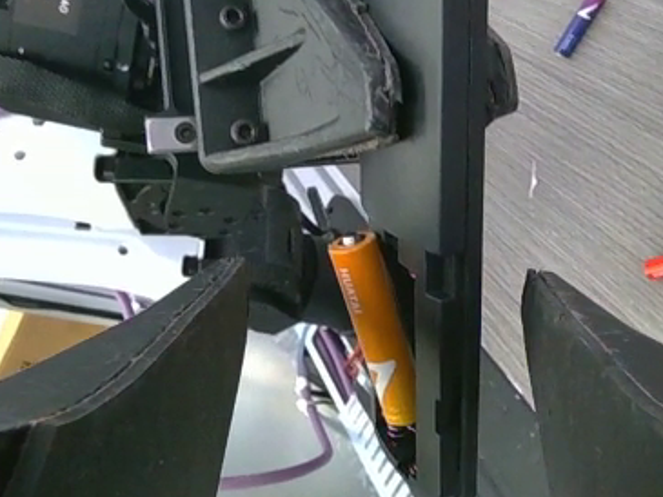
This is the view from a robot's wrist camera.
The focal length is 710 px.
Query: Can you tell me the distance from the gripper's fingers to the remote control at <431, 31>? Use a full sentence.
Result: The remote control at <431, 31> is located 5.6 centimeters from the end effector's fingertips.
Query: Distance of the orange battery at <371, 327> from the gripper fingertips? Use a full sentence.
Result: Measured from the fingertips, the orange battery at <371, 327> is 1.1 centimeters away.
